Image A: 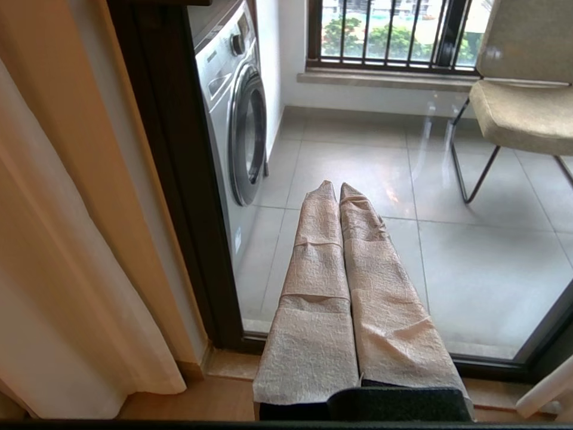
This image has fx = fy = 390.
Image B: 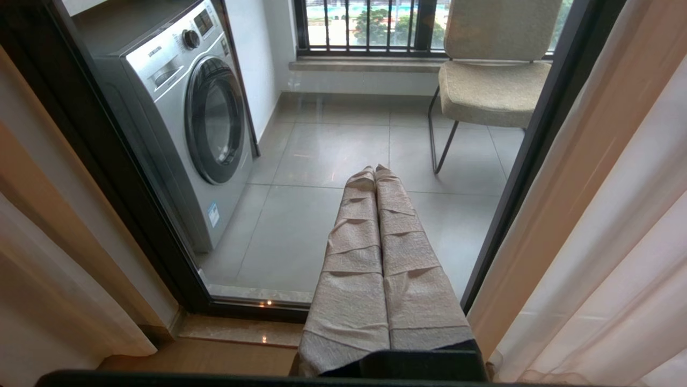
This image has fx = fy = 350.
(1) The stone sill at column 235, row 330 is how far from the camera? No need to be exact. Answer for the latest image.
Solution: roughly 1.2 metres
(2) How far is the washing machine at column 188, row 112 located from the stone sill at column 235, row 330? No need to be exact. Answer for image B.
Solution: roughly 0.8 metres
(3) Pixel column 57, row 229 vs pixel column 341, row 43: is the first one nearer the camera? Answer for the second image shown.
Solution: yes
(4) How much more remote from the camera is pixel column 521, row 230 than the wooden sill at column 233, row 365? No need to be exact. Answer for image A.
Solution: roughly 0.4 metres
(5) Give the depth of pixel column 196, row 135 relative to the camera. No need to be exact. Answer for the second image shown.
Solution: roughly 1.2 metres
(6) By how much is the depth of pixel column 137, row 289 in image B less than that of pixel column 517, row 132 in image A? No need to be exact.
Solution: 0.5 metres
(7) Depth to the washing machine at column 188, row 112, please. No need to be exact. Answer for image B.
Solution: roughly 1.1 metres
